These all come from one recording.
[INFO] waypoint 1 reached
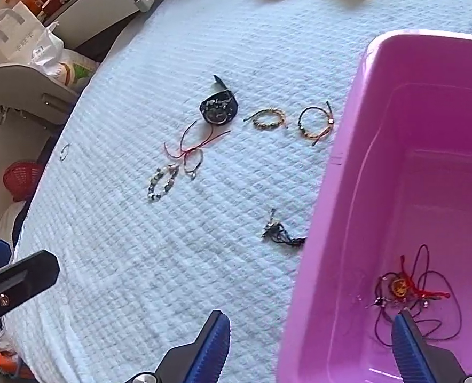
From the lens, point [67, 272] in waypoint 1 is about 65.4 centimeters away.
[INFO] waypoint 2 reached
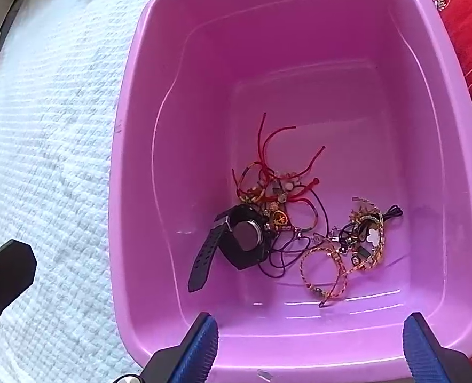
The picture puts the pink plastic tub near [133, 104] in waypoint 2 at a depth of 26.4 centimeters.
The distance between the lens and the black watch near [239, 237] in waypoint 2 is 34.6 centimeters.
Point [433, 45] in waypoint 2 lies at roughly 17.9 centimeters from the camera.
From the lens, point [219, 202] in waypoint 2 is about 38.6 centimeters away.
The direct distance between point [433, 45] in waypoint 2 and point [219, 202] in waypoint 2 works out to 27.9 centimeters.
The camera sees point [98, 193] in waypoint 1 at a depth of 70.8 centimeters.
